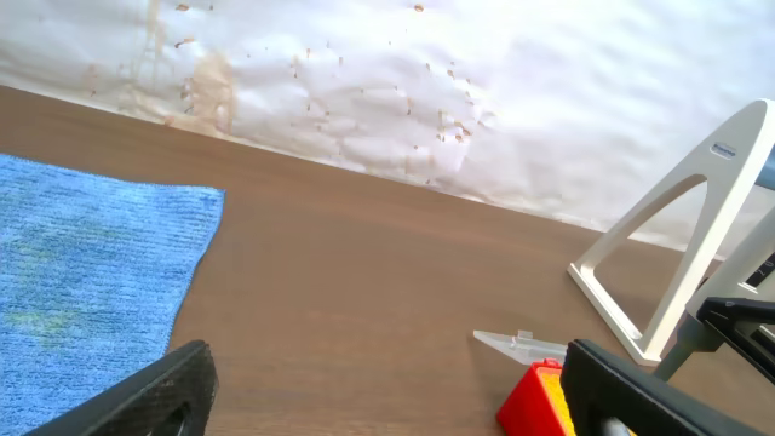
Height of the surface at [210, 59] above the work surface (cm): 10.3
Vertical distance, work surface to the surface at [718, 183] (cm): 19.4
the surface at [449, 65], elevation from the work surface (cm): 18.9
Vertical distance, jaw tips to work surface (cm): 17.1
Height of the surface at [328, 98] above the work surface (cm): 9.6
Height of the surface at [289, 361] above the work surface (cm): 0.0
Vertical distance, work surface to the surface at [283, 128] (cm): 3.5
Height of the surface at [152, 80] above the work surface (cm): 5.5
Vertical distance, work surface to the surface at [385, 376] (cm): 0.0
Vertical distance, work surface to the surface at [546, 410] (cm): 5.4
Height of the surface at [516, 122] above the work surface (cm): 14.0
